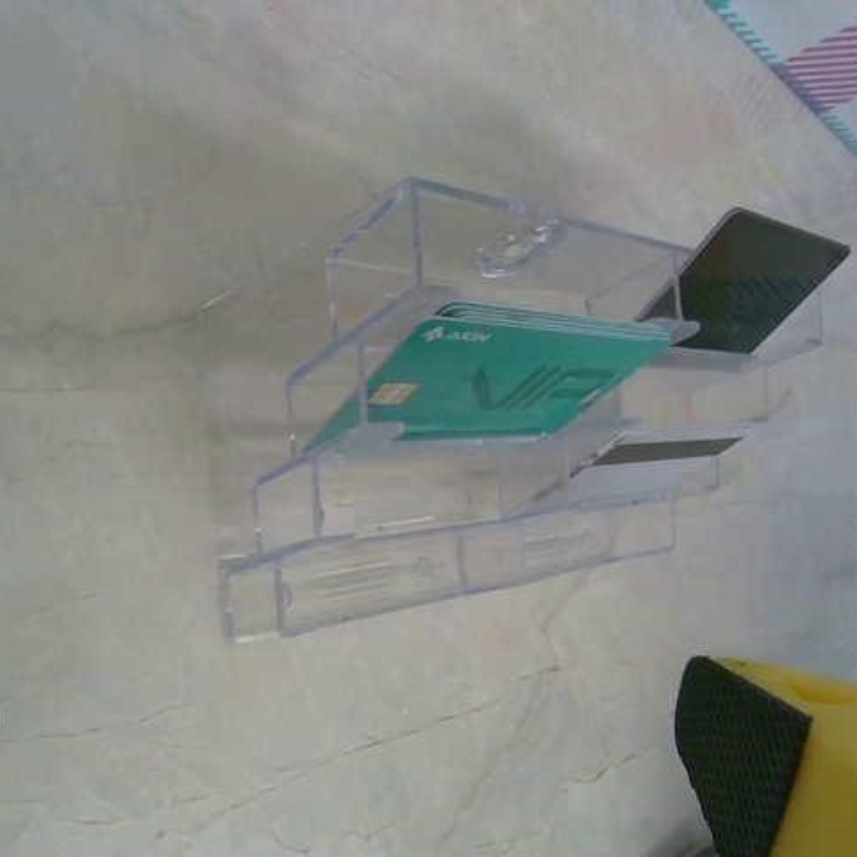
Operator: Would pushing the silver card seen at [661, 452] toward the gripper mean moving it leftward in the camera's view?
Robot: Yes.
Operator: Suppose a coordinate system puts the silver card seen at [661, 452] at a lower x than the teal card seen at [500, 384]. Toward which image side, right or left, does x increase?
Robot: Left.
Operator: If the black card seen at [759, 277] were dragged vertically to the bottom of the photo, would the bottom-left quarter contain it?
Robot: No.
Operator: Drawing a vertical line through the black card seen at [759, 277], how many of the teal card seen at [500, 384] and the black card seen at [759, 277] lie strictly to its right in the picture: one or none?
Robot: None.
